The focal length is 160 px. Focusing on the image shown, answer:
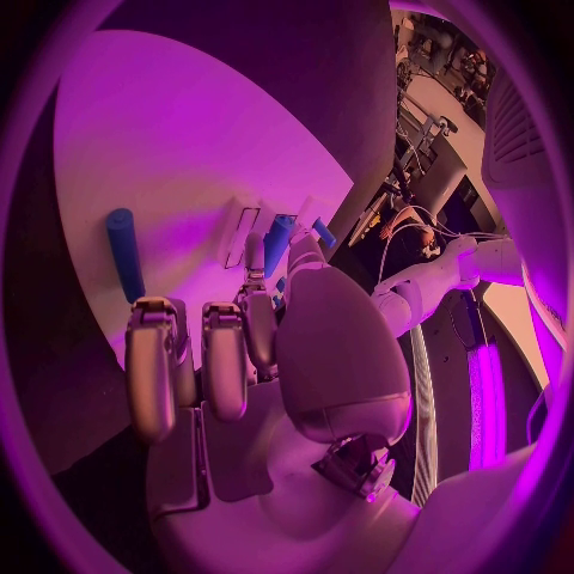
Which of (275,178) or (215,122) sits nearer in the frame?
(215,122)

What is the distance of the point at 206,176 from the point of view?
0.273 ft

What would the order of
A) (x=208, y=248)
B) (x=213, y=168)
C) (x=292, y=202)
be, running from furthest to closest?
(x=292, y=202)
(x=208, y=248)
(x=213, y=168)

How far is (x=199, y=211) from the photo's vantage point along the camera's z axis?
95mm

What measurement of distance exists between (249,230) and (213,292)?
3.08 inches

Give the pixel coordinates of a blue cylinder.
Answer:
(123, 250)

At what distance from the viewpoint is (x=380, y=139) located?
0.767 ft

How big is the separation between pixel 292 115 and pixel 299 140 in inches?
0.93

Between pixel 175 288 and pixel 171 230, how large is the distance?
5.0 cm

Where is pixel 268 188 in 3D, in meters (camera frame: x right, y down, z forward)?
(-0.012, -0.069, 0.131)

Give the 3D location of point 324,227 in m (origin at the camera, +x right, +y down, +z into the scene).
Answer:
(0.065, -0.072, 0.238)

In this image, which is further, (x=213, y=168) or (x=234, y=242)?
(x=234, y=242)

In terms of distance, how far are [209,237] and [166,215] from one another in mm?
42

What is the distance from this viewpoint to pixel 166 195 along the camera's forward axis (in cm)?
7.1

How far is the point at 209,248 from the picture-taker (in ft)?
0.414

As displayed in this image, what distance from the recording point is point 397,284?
30.9cm

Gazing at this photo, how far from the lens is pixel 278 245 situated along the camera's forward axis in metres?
0.152

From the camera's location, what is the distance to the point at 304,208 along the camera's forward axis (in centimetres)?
19.7
